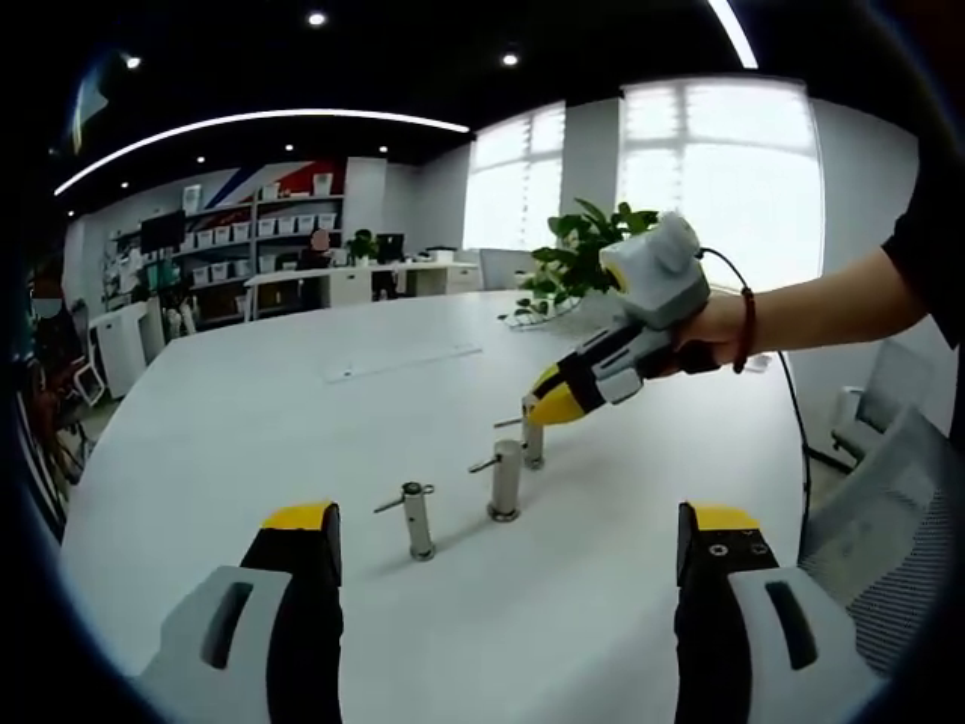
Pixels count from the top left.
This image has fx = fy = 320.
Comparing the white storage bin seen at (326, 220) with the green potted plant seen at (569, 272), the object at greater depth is the white storage bin.
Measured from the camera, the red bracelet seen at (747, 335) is 197 mm away.
